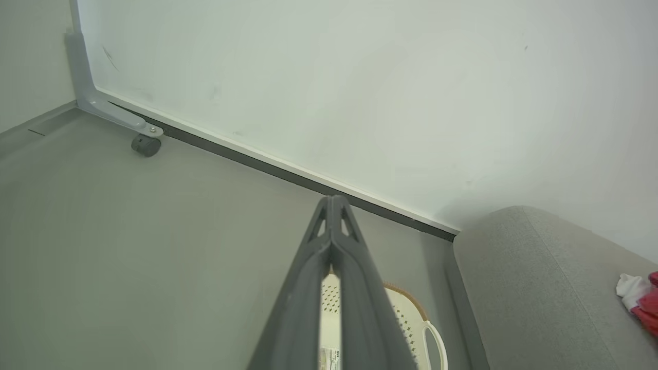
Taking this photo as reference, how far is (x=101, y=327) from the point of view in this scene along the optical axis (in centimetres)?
38.6

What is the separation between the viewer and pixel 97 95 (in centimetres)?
57.3

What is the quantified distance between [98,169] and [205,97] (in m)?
0.308

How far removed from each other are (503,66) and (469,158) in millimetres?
242

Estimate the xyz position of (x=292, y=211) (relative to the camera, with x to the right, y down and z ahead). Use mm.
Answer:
(-114, 42, 722)

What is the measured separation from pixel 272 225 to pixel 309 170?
20.6 centimetres

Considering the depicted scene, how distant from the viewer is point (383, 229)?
0.824 m

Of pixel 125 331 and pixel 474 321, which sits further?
pixel 474 321

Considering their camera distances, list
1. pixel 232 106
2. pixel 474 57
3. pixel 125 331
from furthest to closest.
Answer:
pixel 232 106 > pixel 474 57 > pixel 125 331

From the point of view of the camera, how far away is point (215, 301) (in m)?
0.486

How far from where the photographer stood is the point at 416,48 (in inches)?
20.52

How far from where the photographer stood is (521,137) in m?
0.635

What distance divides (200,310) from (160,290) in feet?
0.280

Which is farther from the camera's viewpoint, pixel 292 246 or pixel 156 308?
pixel 292 246

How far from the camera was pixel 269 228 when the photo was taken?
2.139 feet

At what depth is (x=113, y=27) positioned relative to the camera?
0.528m

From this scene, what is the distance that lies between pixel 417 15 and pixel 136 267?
0.749 metres

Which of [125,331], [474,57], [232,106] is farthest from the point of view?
[232,106]

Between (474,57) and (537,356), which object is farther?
(474,57)

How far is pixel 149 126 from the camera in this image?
629mm

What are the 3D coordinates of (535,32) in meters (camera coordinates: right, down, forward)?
(0.416, -0.339, 0.481)

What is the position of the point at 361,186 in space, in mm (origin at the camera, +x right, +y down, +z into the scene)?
(92, -34, 785)

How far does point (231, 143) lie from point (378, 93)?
427mm
